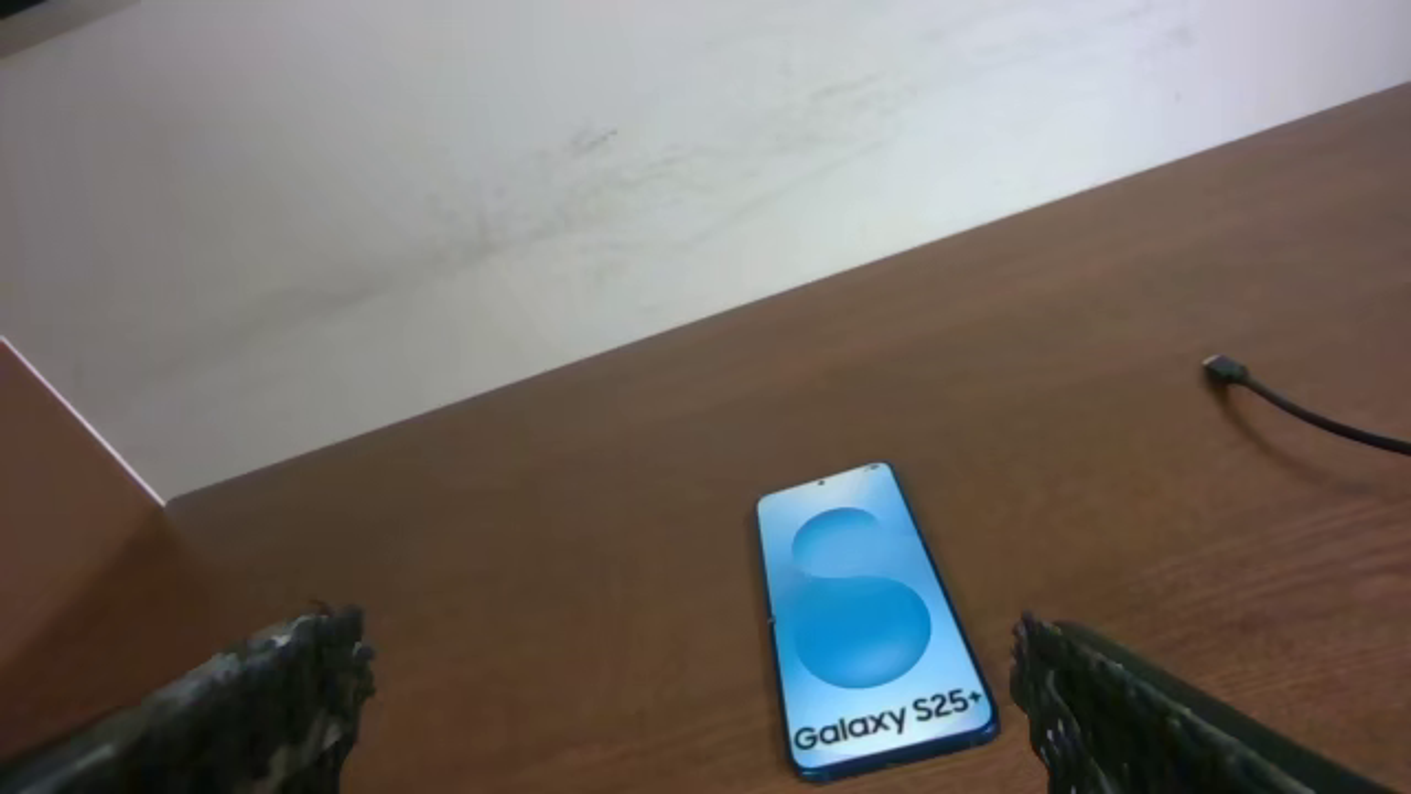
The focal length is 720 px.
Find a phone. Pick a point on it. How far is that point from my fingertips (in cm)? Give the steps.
Where the fingertips would meet: pixel (699, 651), depth ≈ 9.5 cm
Phone: pixel (885, 693), depth ≈ 26.8 cm
Forward = object depth - fingertip depth = 26.8 - 9.5 = 17.3 cm
Right of the fingertips ≈ 6.8 cm
Down from the fingertips ≈ 7.7 cm
Straight-line distance = √(forward² + right² + down²) = √(17.3² + 6.8² + 7.7²) = 20.1 cm
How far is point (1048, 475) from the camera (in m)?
0.340
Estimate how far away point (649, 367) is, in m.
0.587
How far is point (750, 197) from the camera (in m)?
0.585
